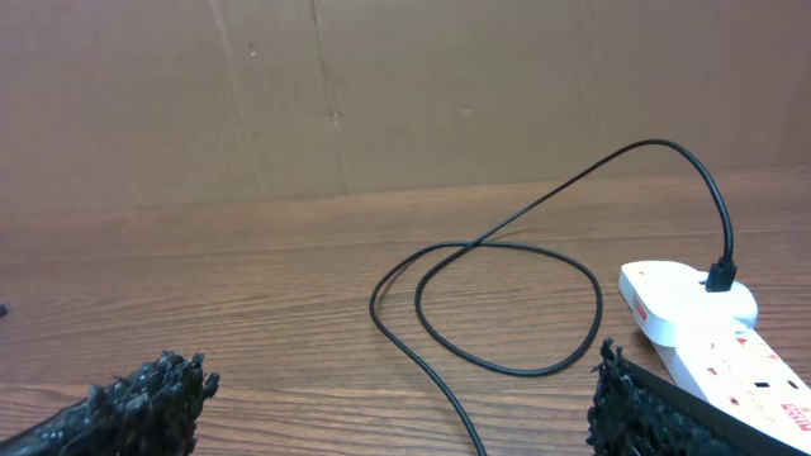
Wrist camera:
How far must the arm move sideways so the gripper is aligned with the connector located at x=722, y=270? Right by 0.213 metres
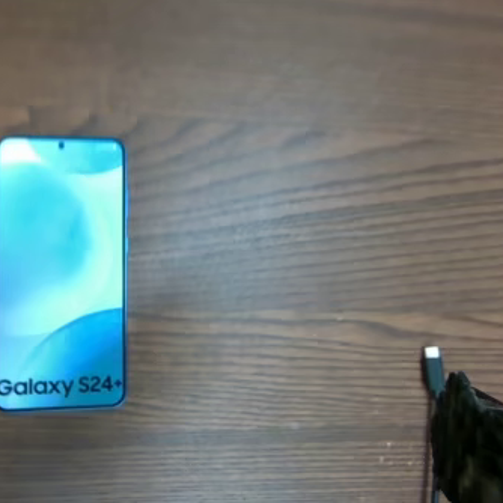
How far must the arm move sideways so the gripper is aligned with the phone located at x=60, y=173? Left by 0.087 metres
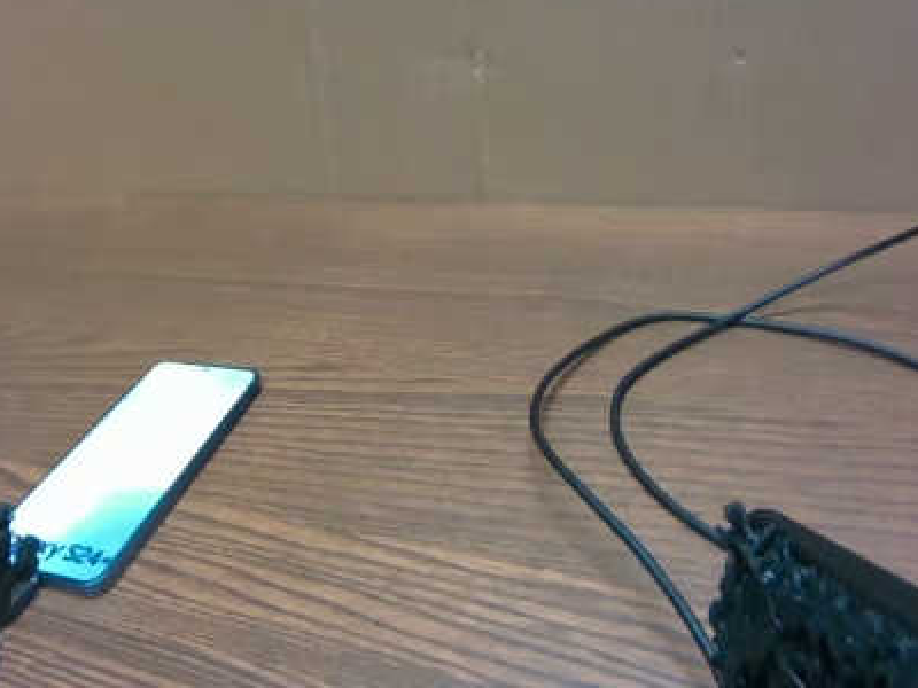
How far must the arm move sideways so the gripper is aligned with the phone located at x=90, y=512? Left by 0.136 metres
